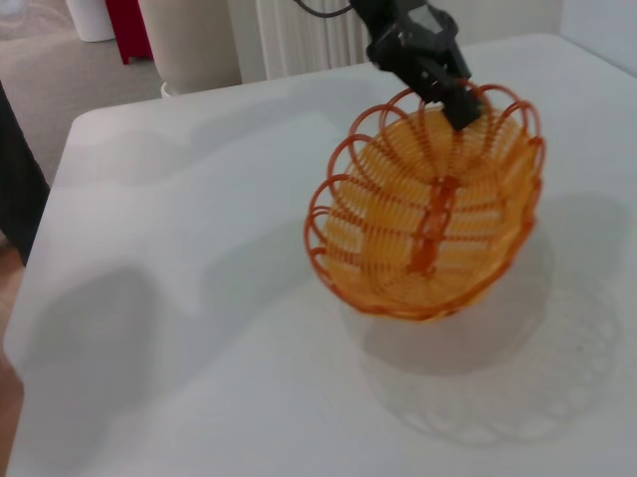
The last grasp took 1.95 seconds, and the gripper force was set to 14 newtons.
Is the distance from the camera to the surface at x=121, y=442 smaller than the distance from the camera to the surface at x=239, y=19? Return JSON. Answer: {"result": true}
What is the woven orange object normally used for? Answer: Holding fruit, bread or small items.
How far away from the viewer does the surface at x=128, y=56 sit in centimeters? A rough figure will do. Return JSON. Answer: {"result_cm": 288}
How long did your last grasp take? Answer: My last grasp took 1.95 seconds.
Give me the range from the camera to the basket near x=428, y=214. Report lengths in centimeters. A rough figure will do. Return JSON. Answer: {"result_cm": 42}
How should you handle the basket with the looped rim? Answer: Grip the rim gently, without crushing the loops.
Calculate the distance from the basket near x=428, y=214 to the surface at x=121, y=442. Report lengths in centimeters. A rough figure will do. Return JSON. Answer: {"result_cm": 24}
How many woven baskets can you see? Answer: I can see one woven basket.
